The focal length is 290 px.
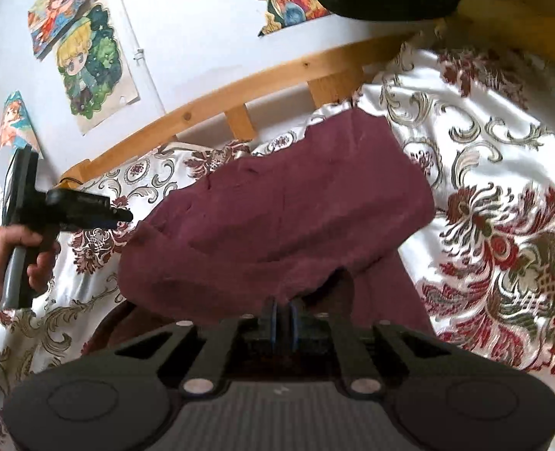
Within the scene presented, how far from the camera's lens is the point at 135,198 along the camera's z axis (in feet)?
1.815

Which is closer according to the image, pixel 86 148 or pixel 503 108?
pixel 503 108

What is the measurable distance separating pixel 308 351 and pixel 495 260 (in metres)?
0.167

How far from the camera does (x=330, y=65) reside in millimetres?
520

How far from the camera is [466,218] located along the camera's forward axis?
0.672 feet

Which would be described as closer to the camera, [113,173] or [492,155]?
[492,155]

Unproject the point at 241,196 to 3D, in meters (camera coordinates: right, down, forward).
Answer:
(-0.051, -0.040, 0.400)

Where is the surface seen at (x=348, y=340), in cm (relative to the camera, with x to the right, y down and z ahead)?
(2.1, 3.4, 7.7)

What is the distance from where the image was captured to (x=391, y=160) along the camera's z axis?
11.50 inches

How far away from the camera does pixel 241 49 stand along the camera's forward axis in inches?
23.02

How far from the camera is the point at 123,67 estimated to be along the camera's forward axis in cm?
61.8

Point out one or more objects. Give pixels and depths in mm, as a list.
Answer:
- bedspread (510,218): 160 mm
- maroon garment (287,206): 344 mm

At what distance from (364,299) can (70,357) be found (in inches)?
14.46

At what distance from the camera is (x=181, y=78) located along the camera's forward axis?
633 millimetres

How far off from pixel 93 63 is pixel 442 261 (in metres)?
0.942

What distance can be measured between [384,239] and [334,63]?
449mm

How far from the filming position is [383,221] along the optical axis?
9.85 inches

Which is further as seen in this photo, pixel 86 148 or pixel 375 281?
pixel 86 148
